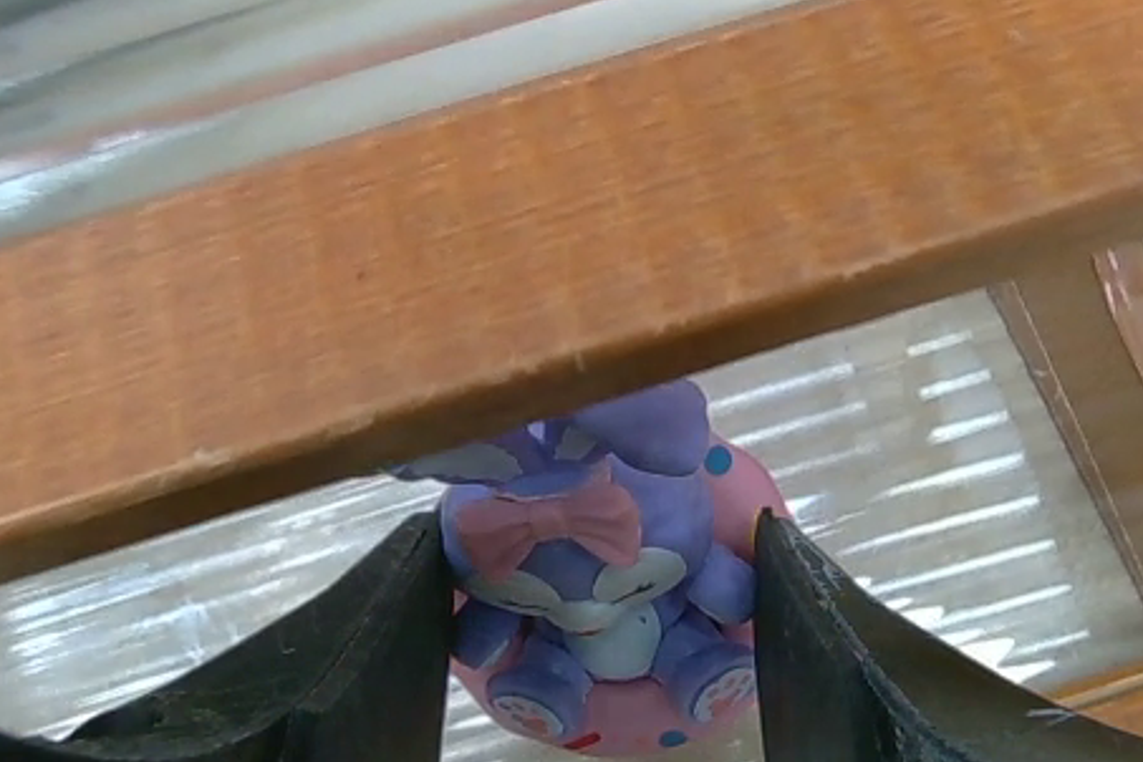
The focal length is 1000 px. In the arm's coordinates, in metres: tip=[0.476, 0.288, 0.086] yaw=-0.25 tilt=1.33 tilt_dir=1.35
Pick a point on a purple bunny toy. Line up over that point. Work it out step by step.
Purple bunny toy: at (599, 586)
Where the gripper would land: (603, 538)
Gap right in the image ≈ 0.002 m
Gap up in the image ≈ -0.013 m
Image right, in the arm's axes = (cos(yaw), sin(yaw)) = (cos(-0.25), sin(-0.25)) = (0.969, -0.247)
Image up, in the arm's axes = (-sin(yaw), cos(yaw)) = (0.247, 0.969)
Move = gap right × image right + gap up × image up = 0.002 × (0.969, -0.247) + (-0.013) × (0.247, 0.969) = (-0.001, -0.013) m
Target = tip + move = (0.476, 0.288) + (-0.001, -0.013) = (0.475, 0.275) m
Distance to move = √((-0.001)² + (-0.013)²) = 0.013 m
Already lined up (within 0.02 m)? 0.013 < 0.02, so yes
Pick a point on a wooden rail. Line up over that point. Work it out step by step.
Wooden rail: at (619, 228)
Where the gripper would land: (603, 538)
Gap right in the image ≈ 0.013 m
Gap up in the image ≈ -0.011 m (measured parallel to the ground, though from here the point appears above the landing spot)
Image right, in the arm's axes = (cos(yaw), sin(yaw)) = (cos(-0.25), sin(-0.25)) = (0.969, -0.247)
Image up, in the arm's axes = (-sin(yaw), cos(yaw)) = (0.247, 0.969)
Move = gap right × image right + gap up × image up = 0.013 × (0.969, -0.247) + (-0.011) × (0.247, 0.969) = (0.010, -0.014) m
Target = tip + move = (0.476, 0.288) + (0.010, -0.014) = (0.486, 0.274) m
Distance to move = √(0.010² + (-0.014)²) = 0.017 m
Already lined up (within 0.02 m)? 0.017 < 0.02, so yes
